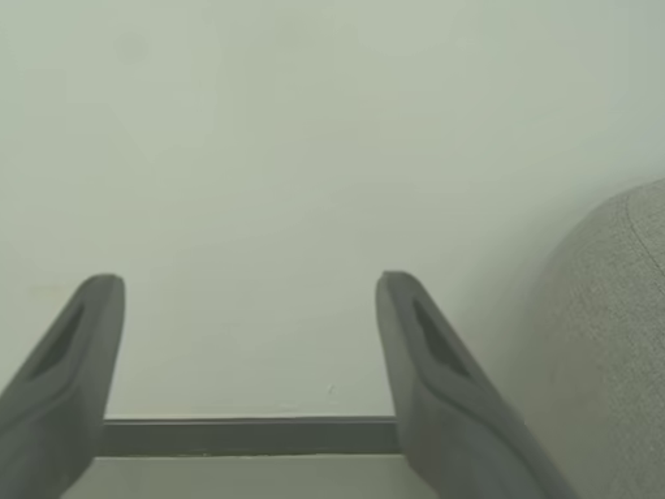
Operator: Assess if pixel (590, 29) is at a larger distance from the camera than pixel (115, 429). (Y/N)
Robot: N.
Operator: i need the depth for pixel (206, 322)
Tell me briefly.
Robot: Somewhere near 20.9 inches.
Operator: How far into the scene is pixel (473, 132), counting from the camera? Tell me briefly.
Robot: 17.2 inches from the camera.
Operator: depth from camera for pixel (152, 84)
Tell me briefly.
Robot: Looks like 16.6 inches.
Operator: What is the distance between the camera and pixel (29, 326)? Tell me briefly.
Robot: Around 21.0 inches.
Operator: Tell me the distance from the camera to pixel (368, 87). Tell me briefly.
Robot: Roughly 16.7 inches from the viewpoint.
Operator: Determine the distance from pixel (590, 29) to pixel (206, 322). Tell me briefly.
Robot: 13.8 inches or so.
